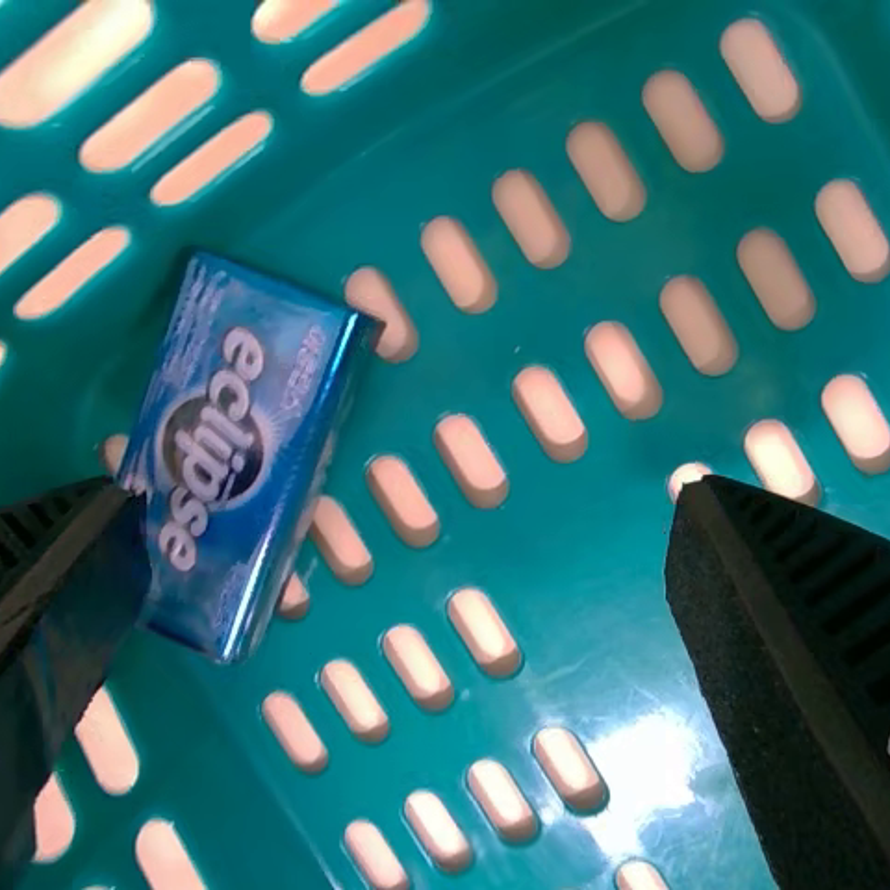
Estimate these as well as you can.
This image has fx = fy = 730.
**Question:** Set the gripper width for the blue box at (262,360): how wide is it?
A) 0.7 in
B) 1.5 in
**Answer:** B

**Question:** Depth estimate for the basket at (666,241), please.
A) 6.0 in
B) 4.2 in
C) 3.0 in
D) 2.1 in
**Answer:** A

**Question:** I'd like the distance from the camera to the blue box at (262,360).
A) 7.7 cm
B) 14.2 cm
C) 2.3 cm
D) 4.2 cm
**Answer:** B

